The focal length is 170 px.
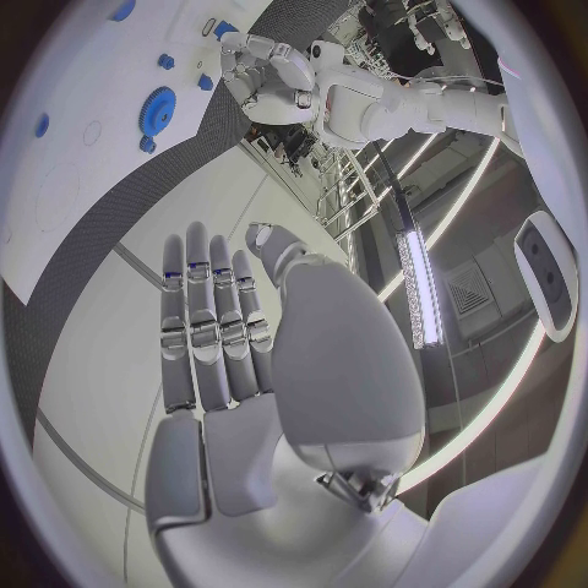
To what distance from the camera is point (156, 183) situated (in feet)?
0.87

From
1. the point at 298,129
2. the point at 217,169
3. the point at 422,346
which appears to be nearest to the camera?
the point at 422,346

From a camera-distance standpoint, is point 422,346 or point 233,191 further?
point 233,191

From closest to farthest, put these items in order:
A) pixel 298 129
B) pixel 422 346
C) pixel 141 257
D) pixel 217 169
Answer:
pixel 422 346
pixel 141 257
pixel 217 169
pixel 298 129

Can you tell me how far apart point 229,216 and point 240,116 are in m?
0.83

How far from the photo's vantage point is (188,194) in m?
0.98

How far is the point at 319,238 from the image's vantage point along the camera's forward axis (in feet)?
4.75

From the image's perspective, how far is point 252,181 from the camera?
4.111ft

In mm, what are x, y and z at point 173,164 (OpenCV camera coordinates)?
(-264, -238, 284)

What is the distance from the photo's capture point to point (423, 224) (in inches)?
91.01

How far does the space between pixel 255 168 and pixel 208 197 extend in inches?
17.94

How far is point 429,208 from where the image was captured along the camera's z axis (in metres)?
2.22

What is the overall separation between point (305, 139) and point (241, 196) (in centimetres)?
102.7

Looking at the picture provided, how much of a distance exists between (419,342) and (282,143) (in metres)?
2.03

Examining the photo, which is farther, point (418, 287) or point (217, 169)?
point (217, 169)

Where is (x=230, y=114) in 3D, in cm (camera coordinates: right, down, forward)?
(-16.0, -40.1, 34.4)

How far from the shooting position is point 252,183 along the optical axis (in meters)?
1.25

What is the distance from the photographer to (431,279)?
47.7cm

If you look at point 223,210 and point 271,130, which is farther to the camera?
point 271,130

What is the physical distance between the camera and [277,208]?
1.30 meters

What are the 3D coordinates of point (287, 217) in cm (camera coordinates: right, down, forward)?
(-1.0, -51.1, 133.1)

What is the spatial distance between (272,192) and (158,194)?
110.0 centimetres

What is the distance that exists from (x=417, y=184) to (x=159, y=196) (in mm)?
3895
